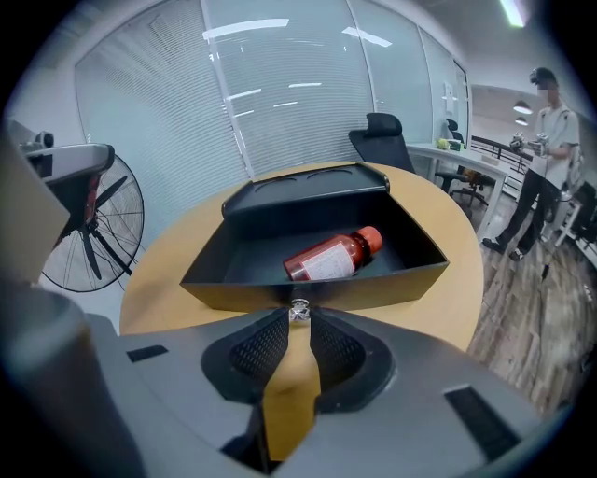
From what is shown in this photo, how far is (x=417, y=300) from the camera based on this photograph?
109 millimetres

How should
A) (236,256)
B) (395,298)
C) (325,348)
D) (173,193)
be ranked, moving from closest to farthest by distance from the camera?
(325,348) < (395,298) < (236,256) < (173,193)

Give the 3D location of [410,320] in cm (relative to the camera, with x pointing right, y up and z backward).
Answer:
(10.0, -7.5, -9.7)

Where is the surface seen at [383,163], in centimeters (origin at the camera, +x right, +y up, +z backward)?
(58.0, 51.7, -83.2)

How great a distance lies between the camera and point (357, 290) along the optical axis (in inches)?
3.86

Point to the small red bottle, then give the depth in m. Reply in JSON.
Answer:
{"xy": [331, 257], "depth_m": 0.119}

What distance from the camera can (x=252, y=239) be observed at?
0.726 feet

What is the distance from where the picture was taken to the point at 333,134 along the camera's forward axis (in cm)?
88.8

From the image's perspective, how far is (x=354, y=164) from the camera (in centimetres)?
26.3

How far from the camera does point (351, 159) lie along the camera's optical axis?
40.55 inches

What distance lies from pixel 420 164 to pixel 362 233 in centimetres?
207.3

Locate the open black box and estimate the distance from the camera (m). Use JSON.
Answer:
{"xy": [317, 291], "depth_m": 0.107}

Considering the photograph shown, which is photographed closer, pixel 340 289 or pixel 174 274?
pixel 340 289

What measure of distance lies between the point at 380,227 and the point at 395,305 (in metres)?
0.114

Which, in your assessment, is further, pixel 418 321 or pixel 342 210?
pixel 342 210

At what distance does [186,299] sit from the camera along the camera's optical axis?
166 millimetres

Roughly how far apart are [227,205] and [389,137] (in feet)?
3.967

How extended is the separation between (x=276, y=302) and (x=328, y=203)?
0.438 ft

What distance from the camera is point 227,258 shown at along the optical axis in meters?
0.189
